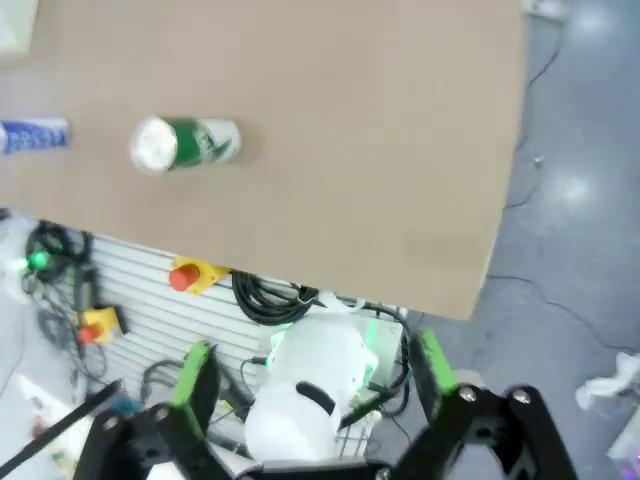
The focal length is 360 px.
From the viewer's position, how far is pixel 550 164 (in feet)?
3.593

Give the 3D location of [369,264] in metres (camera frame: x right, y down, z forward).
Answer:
(0.059, 0.019, 0.416)

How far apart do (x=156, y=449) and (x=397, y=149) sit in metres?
0.355

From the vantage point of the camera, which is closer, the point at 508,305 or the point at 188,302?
the point at 188,302

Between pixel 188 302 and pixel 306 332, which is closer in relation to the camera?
pixel 306 332

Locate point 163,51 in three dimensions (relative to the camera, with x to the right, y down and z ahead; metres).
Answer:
(-0.206, -0.261, 0.397)

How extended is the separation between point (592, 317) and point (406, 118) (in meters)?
1.427

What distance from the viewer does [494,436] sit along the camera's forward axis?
9.3 centimetres

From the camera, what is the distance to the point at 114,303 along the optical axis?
0.730 m

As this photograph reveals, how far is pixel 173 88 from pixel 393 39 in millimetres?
279

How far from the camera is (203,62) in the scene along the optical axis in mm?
390

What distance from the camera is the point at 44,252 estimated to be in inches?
27.39

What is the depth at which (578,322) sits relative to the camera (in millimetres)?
1218

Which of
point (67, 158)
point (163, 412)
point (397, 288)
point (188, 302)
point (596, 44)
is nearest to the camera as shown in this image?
point (163, 412)

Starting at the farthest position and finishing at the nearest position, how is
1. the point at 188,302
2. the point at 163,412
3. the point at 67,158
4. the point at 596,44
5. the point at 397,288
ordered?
the point at 596,44, the point at 188,302, the point at 67,158, the point at 397,288, the point at 163,412

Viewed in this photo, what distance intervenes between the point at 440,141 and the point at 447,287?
0.168 meters

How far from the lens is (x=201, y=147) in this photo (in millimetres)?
321

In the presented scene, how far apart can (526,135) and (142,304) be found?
130.0 centimetres

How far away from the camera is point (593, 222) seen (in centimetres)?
110.0

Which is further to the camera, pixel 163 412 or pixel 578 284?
pixel 578 284

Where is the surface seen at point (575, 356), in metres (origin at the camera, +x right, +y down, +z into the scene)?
(1.143, 0.483, 1.260)

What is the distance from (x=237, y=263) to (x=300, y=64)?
25.8 centimetres

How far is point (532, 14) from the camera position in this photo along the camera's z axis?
3.141 feet
